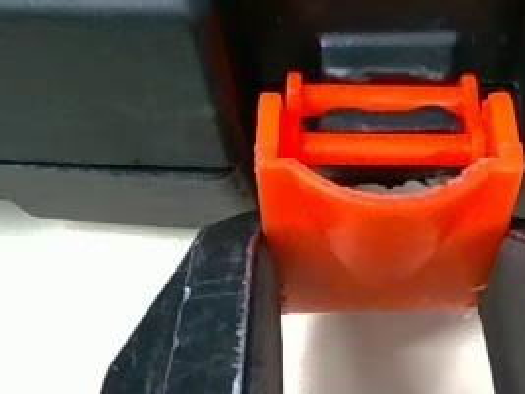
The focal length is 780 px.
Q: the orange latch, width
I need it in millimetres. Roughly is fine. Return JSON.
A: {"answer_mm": 30}
